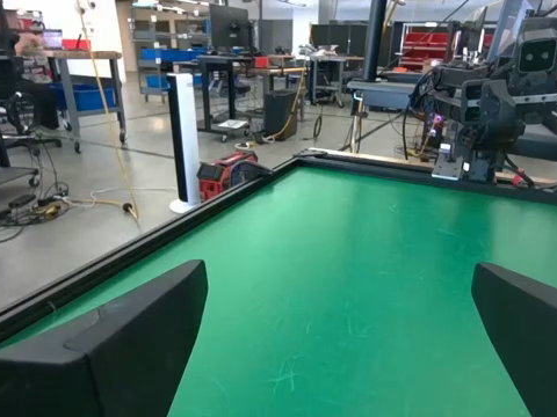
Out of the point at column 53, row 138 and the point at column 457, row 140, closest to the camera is the point at column 457, row 140.
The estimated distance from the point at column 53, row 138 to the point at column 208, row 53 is 1.70 metres.
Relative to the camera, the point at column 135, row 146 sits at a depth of 3.72 metres.
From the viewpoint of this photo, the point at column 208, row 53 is 4.03 metres away.
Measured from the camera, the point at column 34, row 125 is 3.23 metres away.
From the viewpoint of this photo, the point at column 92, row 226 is 2.25 metres away.
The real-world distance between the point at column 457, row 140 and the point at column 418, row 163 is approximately 0.10 metres.
